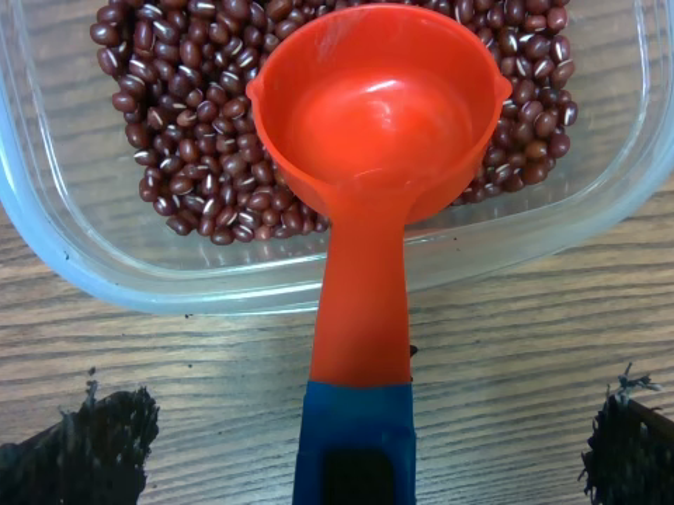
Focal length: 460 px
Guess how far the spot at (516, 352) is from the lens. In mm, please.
173 millimetres.
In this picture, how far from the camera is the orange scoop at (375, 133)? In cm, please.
12.2 centimetres.
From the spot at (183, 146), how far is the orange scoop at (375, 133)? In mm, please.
59 millimetres.
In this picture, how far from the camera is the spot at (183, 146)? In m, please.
0.141 metres.
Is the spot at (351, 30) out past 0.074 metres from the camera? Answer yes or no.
Yes.
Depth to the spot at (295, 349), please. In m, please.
0.179 metres.
